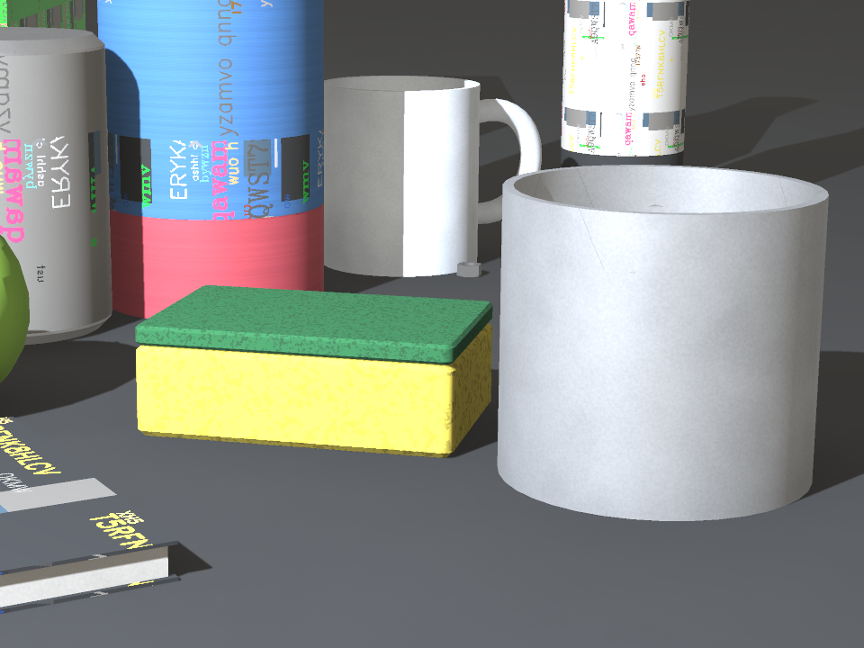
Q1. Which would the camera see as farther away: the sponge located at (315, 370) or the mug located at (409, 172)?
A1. The mug.

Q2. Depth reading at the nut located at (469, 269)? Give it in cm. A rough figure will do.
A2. 82 centimetres.

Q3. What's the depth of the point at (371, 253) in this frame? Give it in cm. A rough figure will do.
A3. 82 centimetres.

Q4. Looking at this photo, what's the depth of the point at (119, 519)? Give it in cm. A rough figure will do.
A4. 47 centimetres.

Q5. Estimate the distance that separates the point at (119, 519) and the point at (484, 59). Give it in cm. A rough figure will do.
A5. 143 centimetres.

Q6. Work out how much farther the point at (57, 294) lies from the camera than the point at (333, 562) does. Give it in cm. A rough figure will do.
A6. 22 centimetres.

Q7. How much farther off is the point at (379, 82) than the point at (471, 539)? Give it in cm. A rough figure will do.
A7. 37 centimetres.

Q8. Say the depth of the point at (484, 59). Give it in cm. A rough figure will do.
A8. 186 centimetres.

